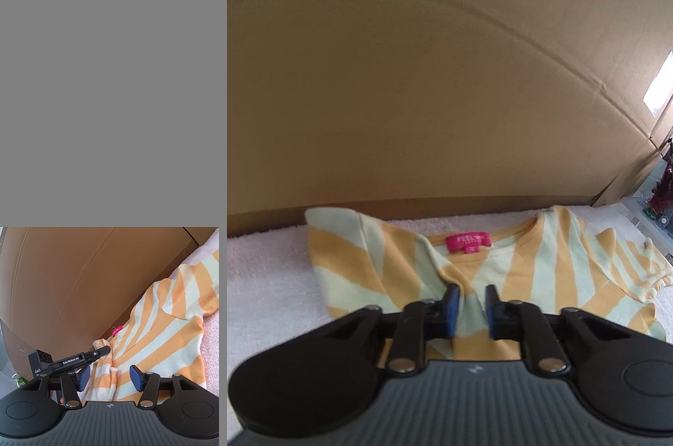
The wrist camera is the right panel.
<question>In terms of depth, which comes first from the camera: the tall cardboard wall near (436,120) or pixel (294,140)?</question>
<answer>pixel (294,140)</answer>
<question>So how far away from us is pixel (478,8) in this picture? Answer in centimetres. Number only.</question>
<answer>9.4</answer>
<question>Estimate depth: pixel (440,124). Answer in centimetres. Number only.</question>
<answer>14.5</answer>
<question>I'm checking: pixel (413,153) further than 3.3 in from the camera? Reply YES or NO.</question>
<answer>YES</answer>
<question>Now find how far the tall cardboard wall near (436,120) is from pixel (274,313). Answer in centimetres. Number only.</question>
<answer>14.4</answer>
